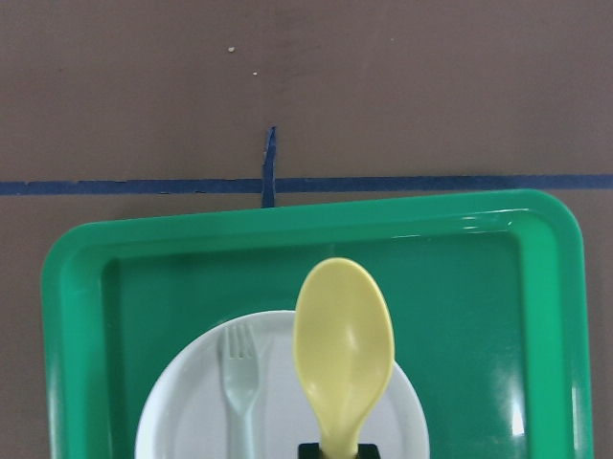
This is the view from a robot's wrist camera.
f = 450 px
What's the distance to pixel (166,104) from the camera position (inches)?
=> ~12.0 in
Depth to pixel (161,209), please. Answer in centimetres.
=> ~30.4 cm
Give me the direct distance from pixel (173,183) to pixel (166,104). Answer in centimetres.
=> ~5.4 cm
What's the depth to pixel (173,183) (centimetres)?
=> ~30.4 cm
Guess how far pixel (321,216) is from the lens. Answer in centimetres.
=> ~27.2 cm
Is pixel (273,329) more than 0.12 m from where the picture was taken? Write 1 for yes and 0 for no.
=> 1
